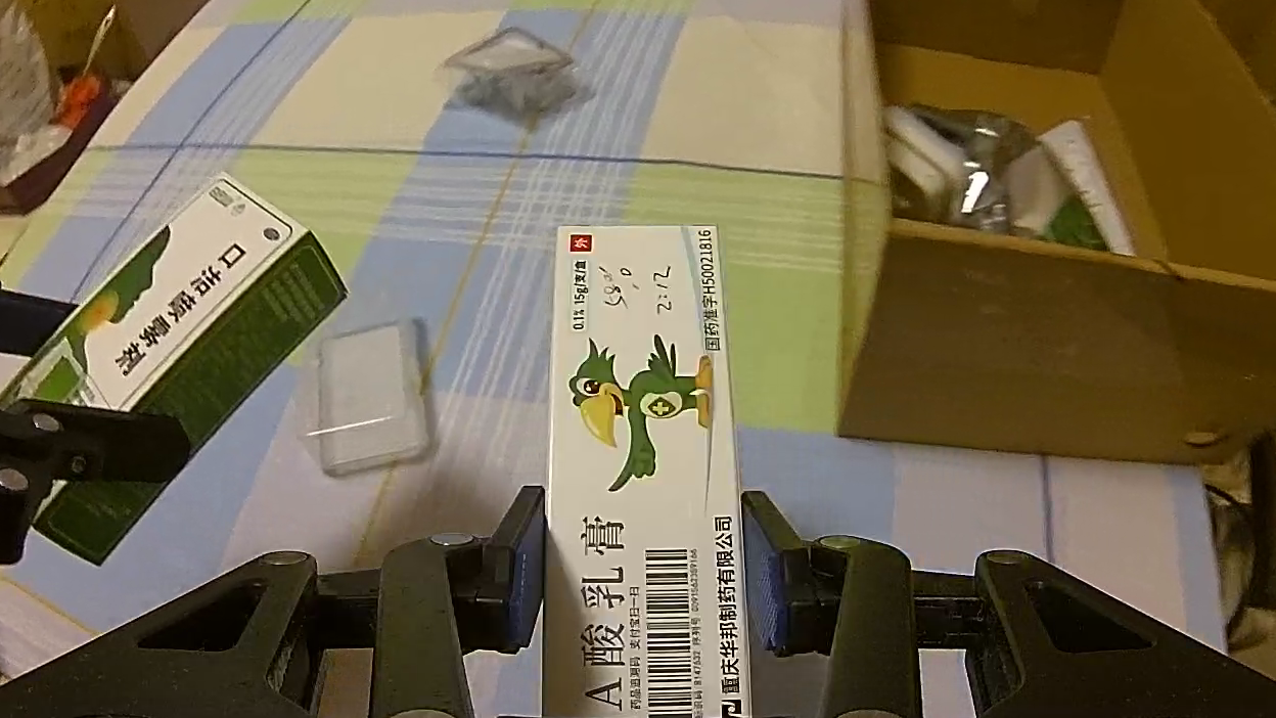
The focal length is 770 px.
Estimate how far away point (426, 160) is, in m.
0.466
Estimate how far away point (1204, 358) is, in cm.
24.1
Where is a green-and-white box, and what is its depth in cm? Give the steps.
Pixel: (643, 552)
Edge pixels: (550, 473), (737, 473)
Size in pixels = 737 - 550 = 187 px
True size ≈ 3.3 cm
Depth = focal length · true size / size in pixels = 770 · 3.3 / 187 = 13.6 cm
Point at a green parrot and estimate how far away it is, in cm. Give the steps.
Pixel: (654, 395)
Edge pixels: (585, 423), (710, 372)
Size in pixels = √((710 - 585)² + (423 - 372)²) = 135 px
True size ≈ 2.5 cm
Depth = focal length · true size / size in pixels = 770 · 2.5 / 135 = 14.3 cm
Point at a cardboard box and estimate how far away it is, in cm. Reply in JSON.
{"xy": [1041, 16], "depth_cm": 46.2}
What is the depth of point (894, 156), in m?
0.353
